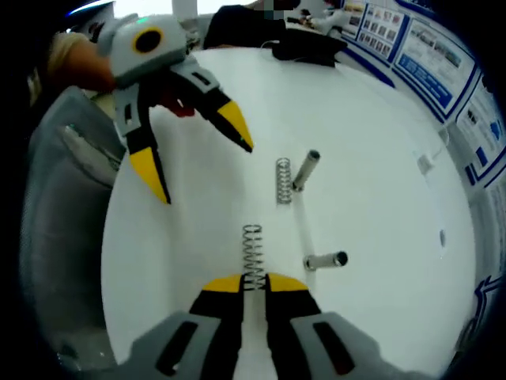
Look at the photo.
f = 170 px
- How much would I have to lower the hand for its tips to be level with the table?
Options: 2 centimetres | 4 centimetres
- 2 centimetres
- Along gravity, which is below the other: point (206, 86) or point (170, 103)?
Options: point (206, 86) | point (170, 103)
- point (170, 103)
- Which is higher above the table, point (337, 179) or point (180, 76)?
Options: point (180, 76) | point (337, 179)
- point (180, 76)
